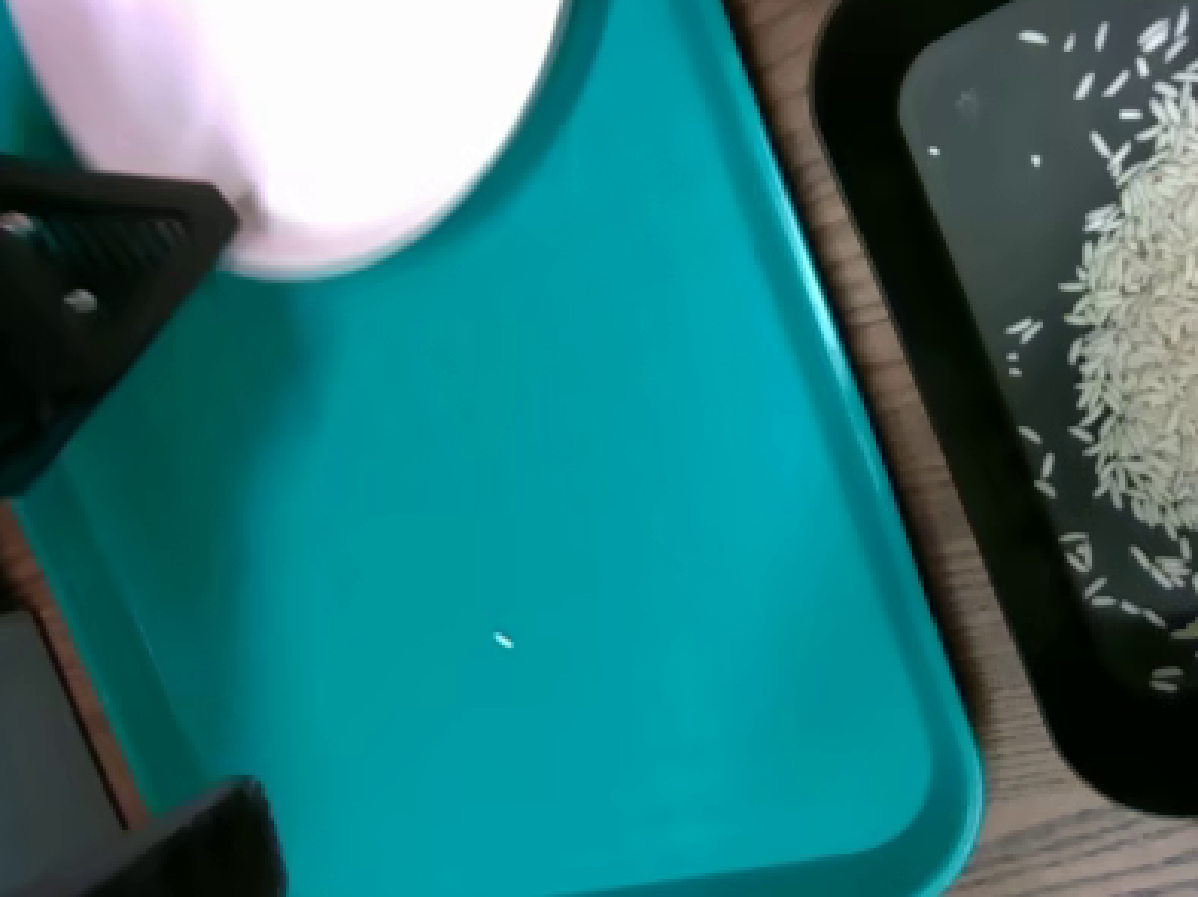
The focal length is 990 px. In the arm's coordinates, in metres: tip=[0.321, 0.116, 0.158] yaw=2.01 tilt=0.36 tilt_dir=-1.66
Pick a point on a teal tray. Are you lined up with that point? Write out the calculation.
Teal tray: pixel (515, 436)
Where the gripper would land: (944, 473)
Offset right in the image: about -0.125 m
Offset up in the image: about -0.004 m
Image right, in the arm's axes = (cos(yaw), sin(yaw)) = (cos(2.01), sin(2.01)) = (-0.425, 0.905)
Image up, in the arm's axes = (-sin(yaw), cos(yaw)) = (-0.905, -0.425)
Move = offset right * image right + offset up * image up = -0.125 * (-0.425, 0.905) + (-0.004) * (-0.905, -0.425) = (0.057, -0.111) m
Goal = tip + move = (0.321, 0.116) + (0.057, -0.111) = (0.378, 0.005) m
Length of the move = sqrt(0.057^2 + (-0.111)^2) = 0.125 m
Lined up (within 0.02 m)? 0.125 >= 0.02, so no
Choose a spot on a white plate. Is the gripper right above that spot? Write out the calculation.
White plate: pixel (290, 65)
Where the gripper would land: (944, 473)
Offset right in the image: about -0.189 m
Offset up in the image: about 0.099 m
Image right, in the arm's axes = (cos(yaw), sin(yaw)) = (cos(2.01), sin(2.01)) = (-0.425, 0.905)
Image up, in the arm's axes = (-sin(yaw), cos(yaw)) = (-0.905, -0.425)
Move = offset right * image right + offset up * image up = -0.189 * (-0.425, 0.905) + 0.099 * (-0.905, -0.425) = (-0.009, -0.213) m
Goal = tip + move = (0.321, 0.116) + (-0.009, -0.213) = (0.312, -0.097) m
Length of the move = sqrt((-0.009)^2 + (-0.213)^2) = 0.213 m
Lined up (within 0.02 m)? 0.213 >= 0.02, so no
